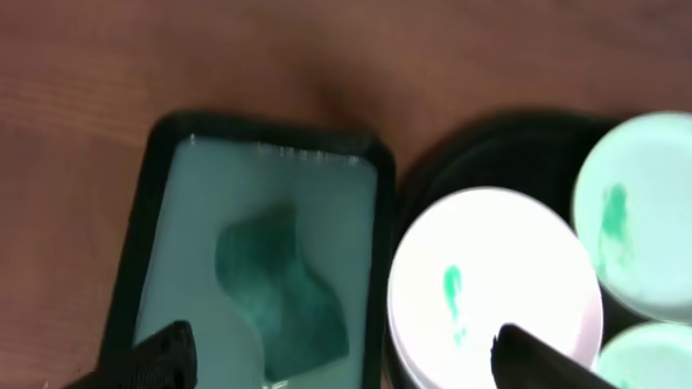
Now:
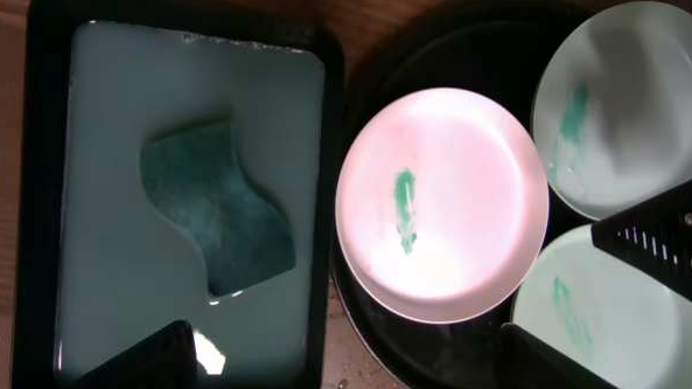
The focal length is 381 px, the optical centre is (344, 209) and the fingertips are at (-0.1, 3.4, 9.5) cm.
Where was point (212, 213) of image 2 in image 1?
[274, 299]
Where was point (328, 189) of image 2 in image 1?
[380, 280]
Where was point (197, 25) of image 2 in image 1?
[273, 138]
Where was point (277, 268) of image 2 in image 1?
[330, 354]
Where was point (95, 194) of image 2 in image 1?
[173, 278]
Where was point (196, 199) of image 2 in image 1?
[261, 285]
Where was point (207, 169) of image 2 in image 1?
[272, 258]
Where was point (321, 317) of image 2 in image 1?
out of view
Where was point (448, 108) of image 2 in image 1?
[491, 206]
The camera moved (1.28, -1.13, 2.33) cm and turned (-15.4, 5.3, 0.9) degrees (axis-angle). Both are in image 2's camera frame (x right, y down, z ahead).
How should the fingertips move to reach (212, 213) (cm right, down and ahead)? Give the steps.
Match in image 1: (274, 299)
Lens distortion: small
With the camera's turn undone = (274, 299) rotated by (15.4, -5.3, -0.9) degrees = (240, 197)
Parallax in x = 240 − 212 = 28 px
Pixels from centre = 240 − 344 = -104 px
Depth = (focal length × move right − pixels from centre × move ahead) / parallax = (381 × 1.28 − (-104) × 2.33) / 28 = (487.68 − (-242.32)) / 28 = 730 / 28 = 26.1 cm
Right of the camera = (x − centre x) × depth / focal length = (212 − 344) × 26.1 / 381 = -9.0 cm
Down from the camera = (y − centre y) × depth / focal length = (213 − 209) × 26.1 / 381 = 0.3 cm
From the fingertips = (right, down, depth) − fingertips = (-9.0, 0.3, 26.1) − (-0.1, 3.4, 9.5) = (-8.9, -3.1, 16.6) cm
If I closed now, would that point be between the fingertips? no
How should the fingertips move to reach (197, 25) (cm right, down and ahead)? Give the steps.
Match in image 1: (273, 138)
Lens distortion: small
With the camera's turn undone = (273, 138) rotated by (15.4, -5.3, -0.9) degrees = (225, 22)
Parallax in x = 225 − 197 = 28 px
Pixels from centre = 225 − 344 = -119 px
Depth = (focal length × move right − pixels from centre × move ahead) / parallax = (381 × 1.28 − (-119) × 2.33) / 28 = (487.68 − (-277.27)) / 28 = 764.95 / 28 = 27.3 cm
Right of the camera ≈ -10.7 cm
Down from the camera ≈ -13.3 cm
From the fingertips = (right, down, depth) − fingertips = (-10.7, -13.3, 27.3) − (-0.1, 3.4, 9.5) = (-10.6, -16.7, 17.8) cm
If I closed now, would that point be between the fingertips? no
